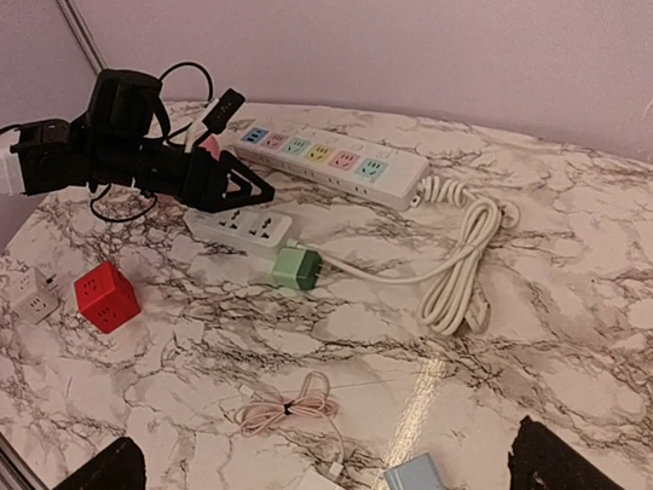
**Relative to the camera, is the spot at pixel (x=359, y=403) nearer than the spot at pixel (x=387, y=278)? Yes or no?**
yes

**Relative to the camera, is the spot at pixel (x=548, y=101) nearer than the spot at pixel (x=240, y=65)? Yes or no?**
yes

**Relative to the camera, is the spot at pixel (x=336, y=266) nearer than the spot at pixel (x=492, y=125)? Yes or no?**
yes

**i need the depth for the spot at pixel (x=73, y=391)
Use mm. Just the number.**
437

**Let me check the distance from the spot at pixel (x=336, y=266) to the spot at pixel (x=240, y=65). Use mm. Just the number.**
459

**If I drew a straight line from the spot at pixel (x=492, y=125) to the spot at pixel (x=359, y=403), how long would it be, in mm? Just the number.**
455

